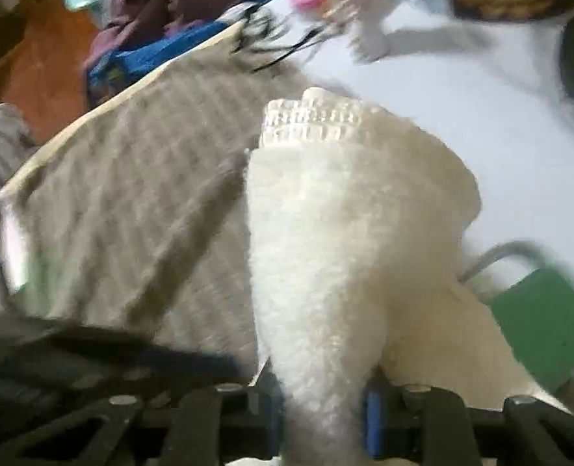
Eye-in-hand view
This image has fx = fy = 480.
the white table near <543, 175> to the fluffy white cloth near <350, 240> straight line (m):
0.241
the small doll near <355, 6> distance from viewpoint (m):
0.360
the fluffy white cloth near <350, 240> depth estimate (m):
0.116
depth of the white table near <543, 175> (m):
0.294
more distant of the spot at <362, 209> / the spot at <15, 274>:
spot at <15, 274>
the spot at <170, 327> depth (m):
0.327
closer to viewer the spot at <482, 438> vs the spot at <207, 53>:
spot at <482, 438>
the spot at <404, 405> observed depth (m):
0.089
